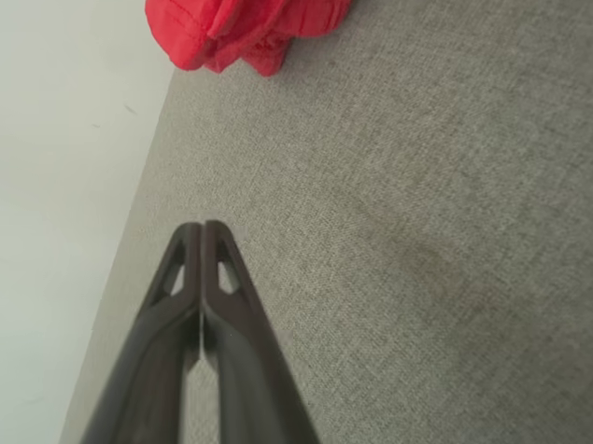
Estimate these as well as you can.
**Question:** Is the camera closer to the spot at [475, 83] than to the spot at [425, 32]? Write 1 for yes and 0 for no.
**Answer:** 1

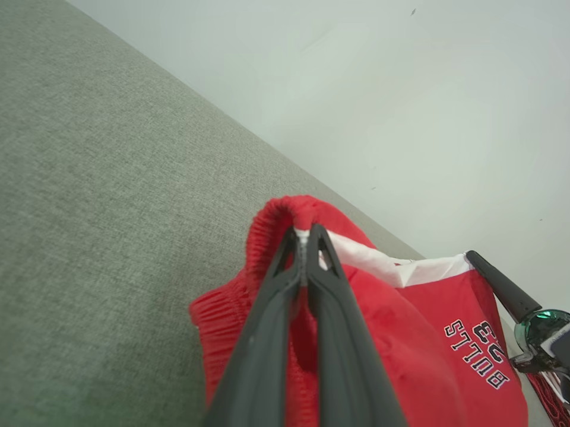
**Question:** Is the camera closer to the spot at [65, 291] than to the spot at [456, 163]? Write 1 for yes and 0 for no.
**Answer:** 1

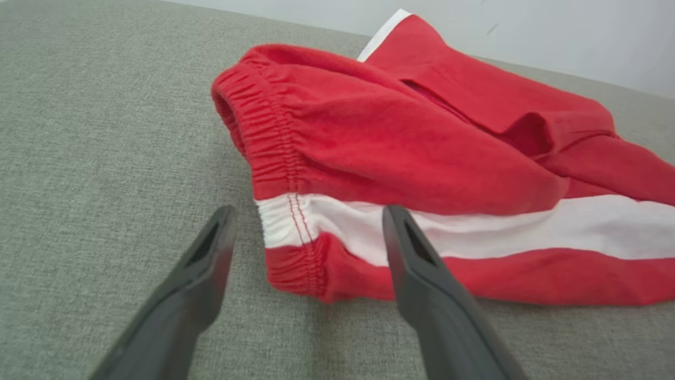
**Question:** Is the camera closer to the spot at [261, 329] than to the spot at [192, 110]? Write 1 for yes and 0 for no.
**Answer:** 1

